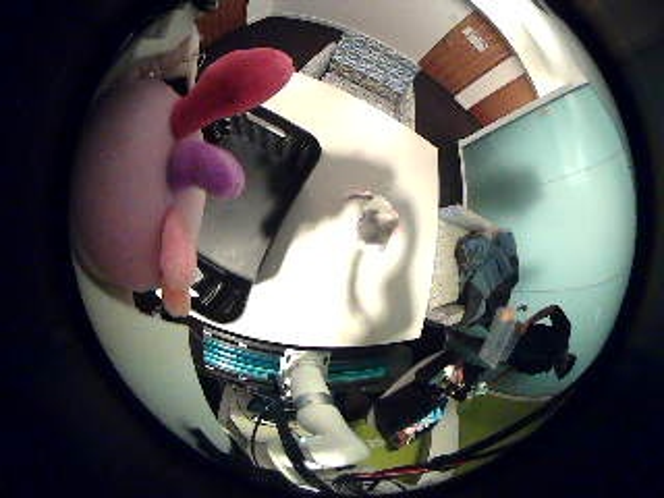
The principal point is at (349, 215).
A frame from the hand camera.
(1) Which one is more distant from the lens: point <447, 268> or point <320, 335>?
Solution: point <447, 268>
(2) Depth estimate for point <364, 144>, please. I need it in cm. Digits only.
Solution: 48.5
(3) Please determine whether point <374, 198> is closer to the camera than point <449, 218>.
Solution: yes
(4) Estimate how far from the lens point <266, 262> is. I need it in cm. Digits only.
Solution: 31.6
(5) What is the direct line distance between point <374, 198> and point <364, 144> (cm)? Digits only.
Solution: 20.7
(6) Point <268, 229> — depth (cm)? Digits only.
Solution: 32.6
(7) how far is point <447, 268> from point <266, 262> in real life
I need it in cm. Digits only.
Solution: 115.6
